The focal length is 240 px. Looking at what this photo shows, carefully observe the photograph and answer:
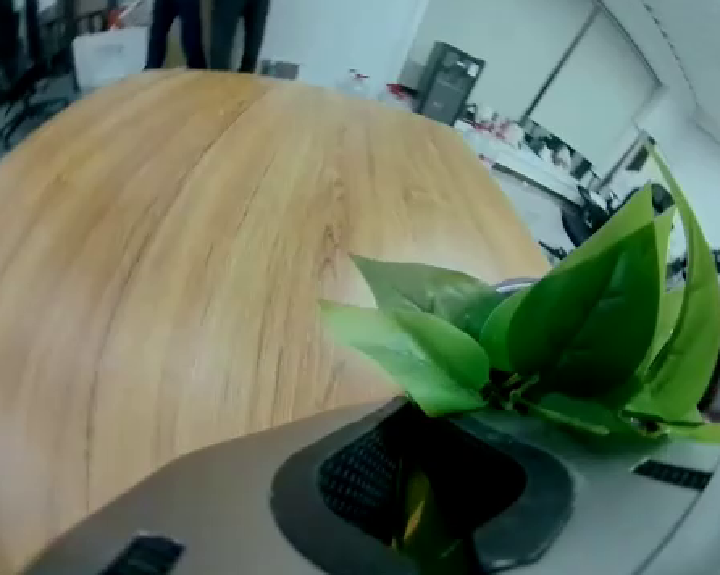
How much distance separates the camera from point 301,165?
31.1cm

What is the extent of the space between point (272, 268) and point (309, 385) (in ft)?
0.336

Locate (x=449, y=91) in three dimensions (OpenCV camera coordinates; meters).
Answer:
(0.696, -1.710, 1.648)

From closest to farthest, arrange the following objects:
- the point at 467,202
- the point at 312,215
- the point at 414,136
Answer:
the point at 312,215 < the point at 467,202 < the point at 414,136

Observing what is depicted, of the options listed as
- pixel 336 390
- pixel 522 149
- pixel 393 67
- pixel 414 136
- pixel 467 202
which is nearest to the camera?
pixel 336 390

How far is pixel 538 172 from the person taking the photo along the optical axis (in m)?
2.633

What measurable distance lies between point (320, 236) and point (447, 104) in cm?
231.0

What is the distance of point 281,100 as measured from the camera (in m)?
0.441

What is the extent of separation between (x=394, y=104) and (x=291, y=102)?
1.853 m

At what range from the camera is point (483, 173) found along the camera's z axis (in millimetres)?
480

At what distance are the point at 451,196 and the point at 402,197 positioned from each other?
10.3 centimetres

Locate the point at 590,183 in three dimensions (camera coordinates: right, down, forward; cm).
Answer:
(360.4, -170.6, 262.2)

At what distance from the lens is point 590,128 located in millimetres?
2147

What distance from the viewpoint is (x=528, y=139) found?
260.9cm

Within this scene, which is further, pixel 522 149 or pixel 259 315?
pixel 522 149

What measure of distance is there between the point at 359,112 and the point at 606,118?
431.6cm

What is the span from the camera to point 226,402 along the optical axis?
14.7 cm

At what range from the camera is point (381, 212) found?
0.292 m

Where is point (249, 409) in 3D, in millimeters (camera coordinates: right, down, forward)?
(-73, 77, 148)

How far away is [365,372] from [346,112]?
53.9cm

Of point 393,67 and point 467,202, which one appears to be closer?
point 467,202

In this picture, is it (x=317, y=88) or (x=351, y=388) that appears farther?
(x=317, y=88)

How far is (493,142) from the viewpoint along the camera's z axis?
81.19 inches
